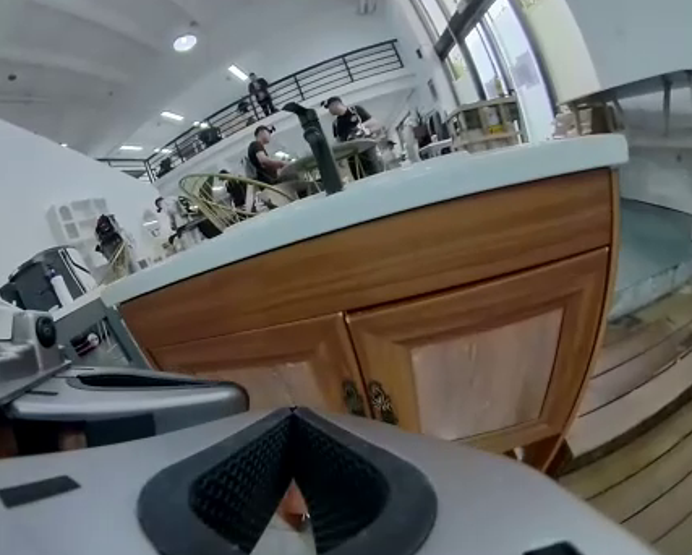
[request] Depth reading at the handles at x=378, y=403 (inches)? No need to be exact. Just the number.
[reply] 10
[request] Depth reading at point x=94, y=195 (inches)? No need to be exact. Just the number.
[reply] 105
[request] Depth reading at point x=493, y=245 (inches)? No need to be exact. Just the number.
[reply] 8
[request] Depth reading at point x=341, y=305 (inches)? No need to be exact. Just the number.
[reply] 9
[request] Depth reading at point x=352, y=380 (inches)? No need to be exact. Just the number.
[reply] 10
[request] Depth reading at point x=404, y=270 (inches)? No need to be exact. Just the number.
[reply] 8
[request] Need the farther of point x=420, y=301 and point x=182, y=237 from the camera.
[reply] point x=182, y=237
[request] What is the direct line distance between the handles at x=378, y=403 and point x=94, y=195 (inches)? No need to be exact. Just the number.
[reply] 196
